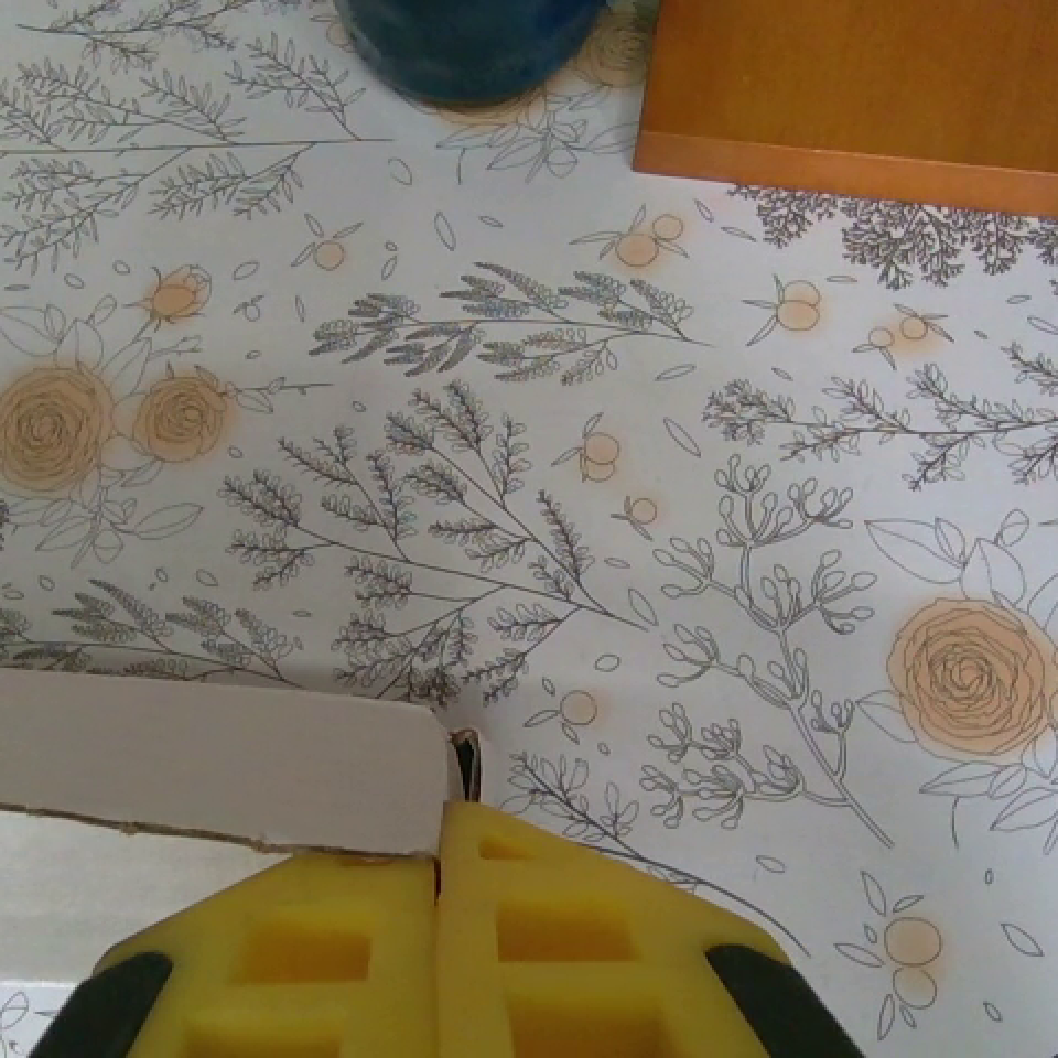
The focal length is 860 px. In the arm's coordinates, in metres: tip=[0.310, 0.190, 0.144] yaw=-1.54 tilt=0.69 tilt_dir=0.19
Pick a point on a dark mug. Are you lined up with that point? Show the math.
Dark mug: pixel (470, 54)
Where the gripper would land if lowered straight down: (499, 787)
Gap right in the image ~ 0.001 m
Gap up in the image ~ 0.194 m
Image right, in the arm's axes = (cos(yaw), sin(yaw)) = (cos(-1.54), sin(-1.54)) = (0.031, -1.000)
Image up, in the arm's axes = (-sin(yaw), cos(yaw)) = (1.000, 0.031)
Move = gap right * image right + gap up * image up = 0.001 * (0.031, -1.000) + 0.194 * (1.000, 0.031) = (0.194, 0.005) m
Target = tip + move = (0.310, 0.190) + (0.194, 0.005) = (0.504, 0.195) m
Distance to move = sqrt(0.194**2 + 0.005**2) = 0.194 m
Lined up (within 0.02 m)? 0.194 >= 0.02, so no
